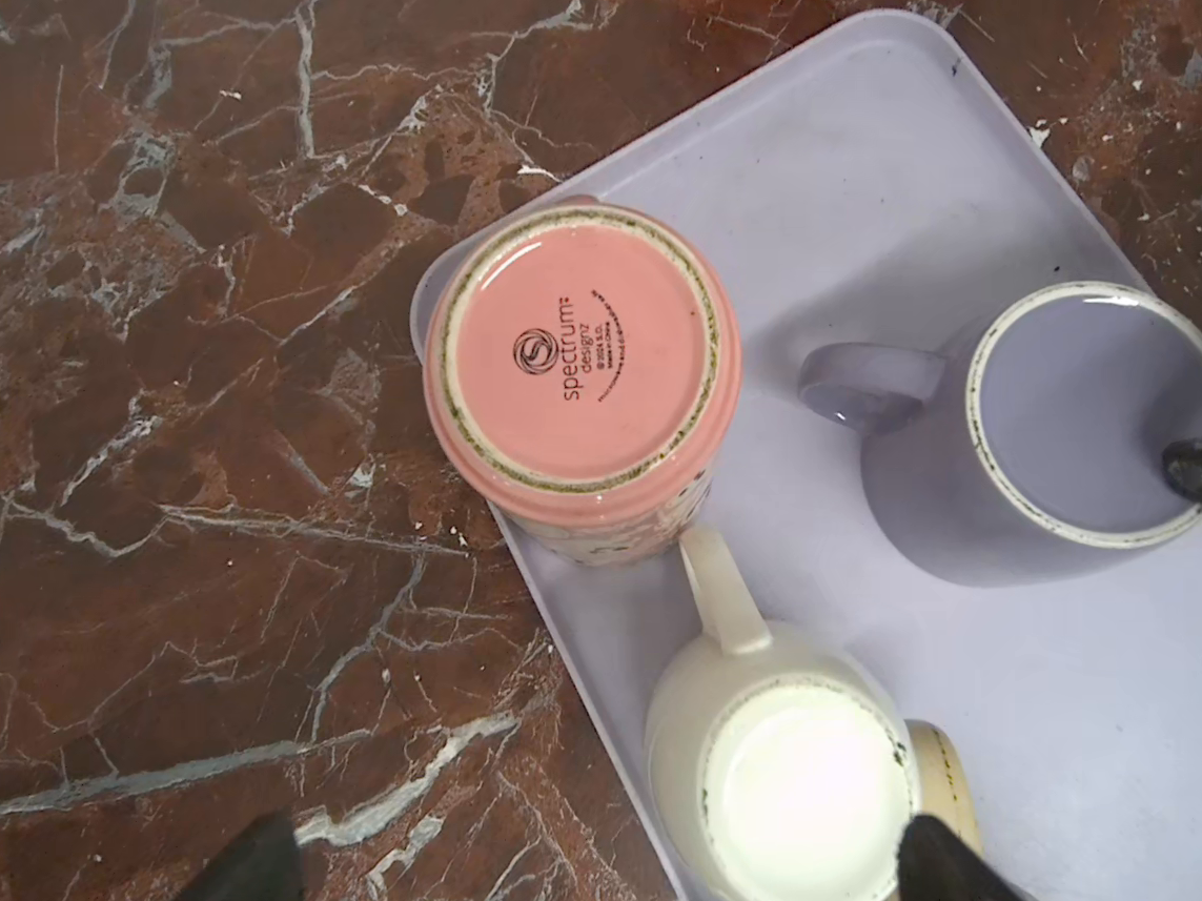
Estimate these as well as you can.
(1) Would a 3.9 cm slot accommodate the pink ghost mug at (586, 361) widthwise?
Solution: No
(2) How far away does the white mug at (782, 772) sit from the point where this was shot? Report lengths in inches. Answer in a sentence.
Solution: The white mug at (782, 772) is at a depth of 6.8 in.
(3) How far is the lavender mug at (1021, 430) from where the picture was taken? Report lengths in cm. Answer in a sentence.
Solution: From the lens, the lavender mug at (1021, 430) is about 20.6 cm away.
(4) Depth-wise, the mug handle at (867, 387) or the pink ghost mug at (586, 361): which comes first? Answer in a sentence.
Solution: Between the mug handle at (867, 387) and the pink ghost mug at (586, 361), the one closer to the camera is the pink ghost mug.
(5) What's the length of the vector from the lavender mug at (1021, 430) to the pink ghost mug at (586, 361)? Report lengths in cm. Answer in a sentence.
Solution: The Euclidean distance from the lavender mug at (1021, 430) to the pink ghost mug at (586, 361) measures 12.8 cm.
